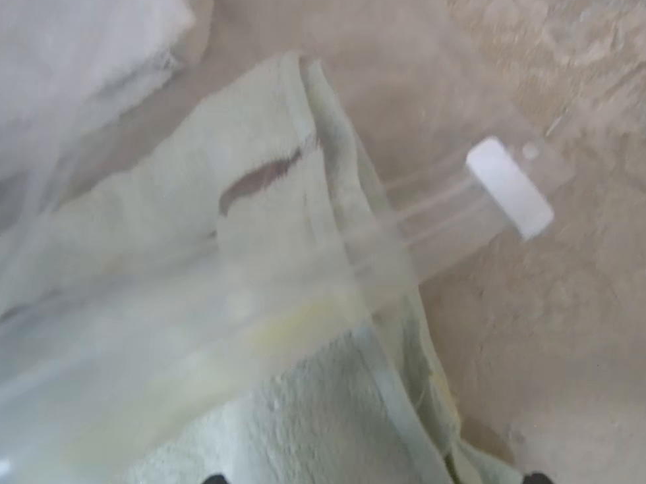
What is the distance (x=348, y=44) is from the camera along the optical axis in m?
0.19

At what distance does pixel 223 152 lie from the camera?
0.15 m

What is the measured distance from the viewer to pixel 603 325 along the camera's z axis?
0.524 ft

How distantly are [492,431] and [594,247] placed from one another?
0.08 m

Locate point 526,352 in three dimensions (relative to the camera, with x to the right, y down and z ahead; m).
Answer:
(0.080, 0.040, 0.165)

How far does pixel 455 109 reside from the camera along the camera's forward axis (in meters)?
0.18

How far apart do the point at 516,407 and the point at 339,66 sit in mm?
150

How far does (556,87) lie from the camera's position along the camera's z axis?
0.17 meters

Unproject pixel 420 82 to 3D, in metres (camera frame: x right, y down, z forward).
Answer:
(0.043, -0.063, 0.185)

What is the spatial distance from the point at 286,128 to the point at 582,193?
11.8 cm

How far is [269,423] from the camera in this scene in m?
0.13

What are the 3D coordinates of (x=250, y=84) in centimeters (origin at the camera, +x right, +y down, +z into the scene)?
(-2.3, -5.0, 15.5)

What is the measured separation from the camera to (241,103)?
15.4 cm

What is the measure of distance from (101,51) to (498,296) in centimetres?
17.5

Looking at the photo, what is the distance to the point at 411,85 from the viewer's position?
18.6 cm

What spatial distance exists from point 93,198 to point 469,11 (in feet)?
0.54

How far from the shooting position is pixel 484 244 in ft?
0.56

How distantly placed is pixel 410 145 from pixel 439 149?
0.01 meters
